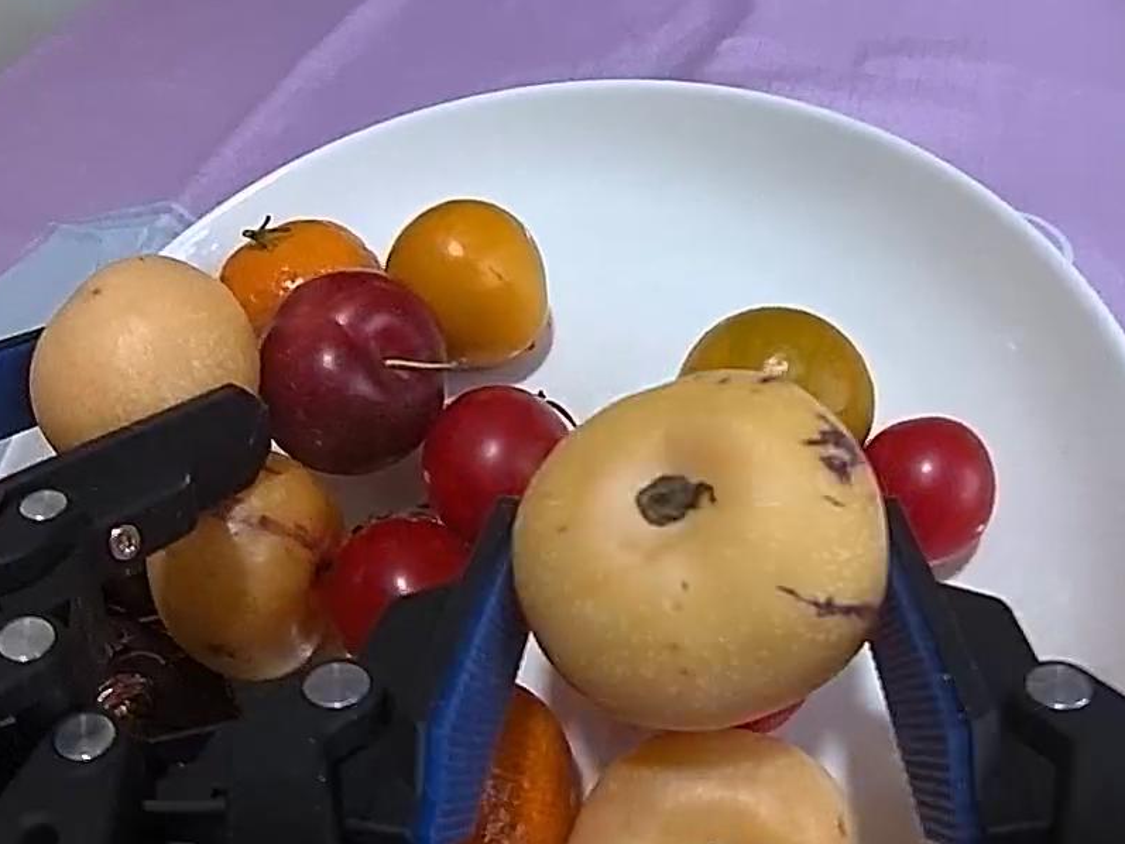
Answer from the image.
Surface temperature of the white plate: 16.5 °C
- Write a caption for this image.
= A gripper holds a pale yellow fruit above a plate of colourful round produce.
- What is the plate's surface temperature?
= 16.5 °C
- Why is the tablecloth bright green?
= The cloth under the plate is purple, not green.
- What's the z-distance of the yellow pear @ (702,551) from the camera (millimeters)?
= 90
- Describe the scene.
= A white plate on a purple cloth holds a mix of round red, orange and yellow fruits or tomatoes. A black gripper with blue pads is holding a pale yellow fruit with dark purple marks over the plate. Another black gripper or mechanical part reaches in from the left.
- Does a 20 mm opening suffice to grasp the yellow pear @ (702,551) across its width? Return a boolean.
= False
